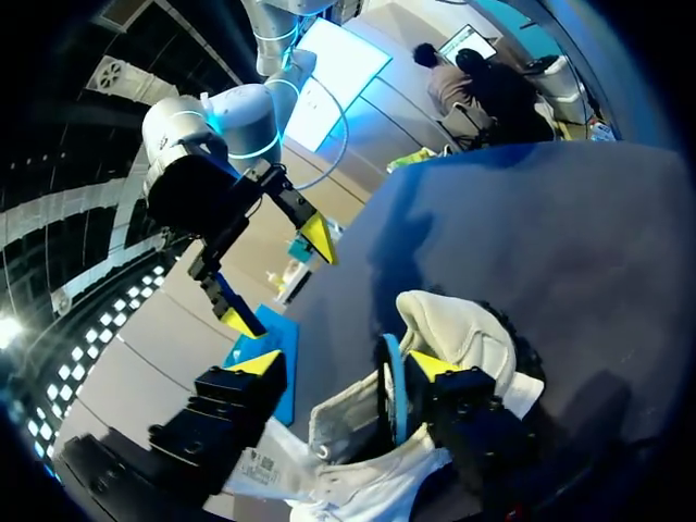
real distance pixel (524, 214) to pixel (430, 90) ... 188.3 centimeters
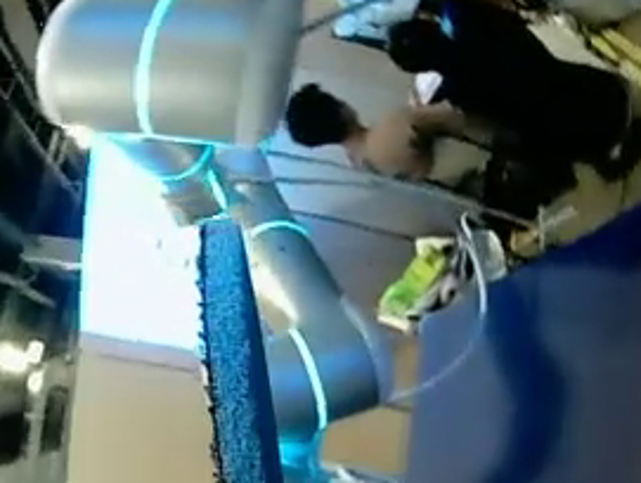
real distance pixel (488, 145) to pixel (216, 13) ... 174.8 centimeters
